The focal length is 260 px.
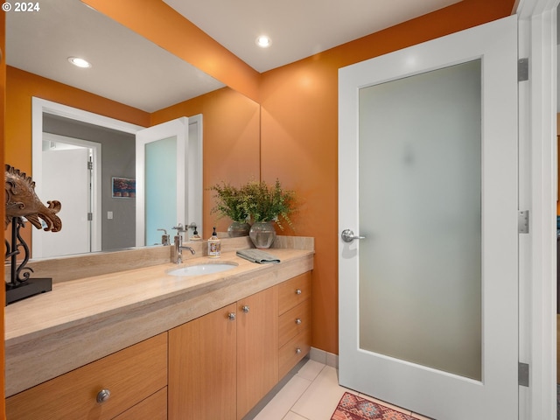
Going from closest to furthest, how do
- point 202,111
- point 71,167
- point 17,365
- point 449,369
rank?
point 17,365 < point 71,167 < point 449,369 < point 202,111

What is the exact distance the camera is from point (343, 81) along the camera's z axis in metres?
1.78

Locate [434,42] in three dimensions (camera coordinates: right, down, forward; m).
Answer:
(0.88, -0.95, 1.50)

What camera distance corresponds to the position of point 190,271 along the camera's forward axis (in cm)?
158

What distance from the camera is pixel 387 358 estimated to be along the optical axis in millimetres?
1634

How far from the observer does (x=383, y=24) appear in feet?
5.86

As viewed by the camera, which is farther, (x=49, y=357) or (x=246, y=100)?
(x=246, y=100)

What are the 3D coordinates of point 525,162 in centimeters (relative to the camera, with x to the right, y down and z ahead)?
(120, -23, 129)

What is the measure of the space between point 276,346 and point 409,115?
63.9 inches

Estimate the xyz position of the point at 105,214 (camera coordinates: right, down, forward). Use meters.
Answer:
(-0.88, 0.02, 1.33)

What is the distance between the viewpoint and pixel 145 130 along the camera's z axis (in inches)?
59.6

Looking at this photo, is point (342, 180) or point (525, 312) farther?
point (342, 180)

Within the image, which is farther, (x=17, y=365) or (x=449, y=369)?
(x=449, y=369)

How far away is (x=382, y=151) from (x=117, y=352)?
166 centimetres

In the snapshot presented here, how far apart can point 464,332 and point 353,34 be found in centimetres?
204

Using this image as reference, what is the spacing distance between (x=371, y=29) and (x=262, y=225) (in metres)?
1.60

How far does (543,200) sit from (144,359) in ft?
6.01

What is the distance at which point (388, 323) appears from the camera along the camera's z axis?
5.45 ft

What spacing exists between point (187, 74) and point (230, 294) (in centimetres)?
144

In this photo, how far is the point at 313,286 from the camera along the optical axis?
2.07 meters

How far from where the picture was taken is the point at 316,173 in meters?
2.07

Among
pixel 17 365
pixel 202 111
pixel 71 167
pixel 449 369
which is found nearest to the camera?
pixel 17 365

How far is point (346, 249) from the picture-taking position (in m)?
1.78
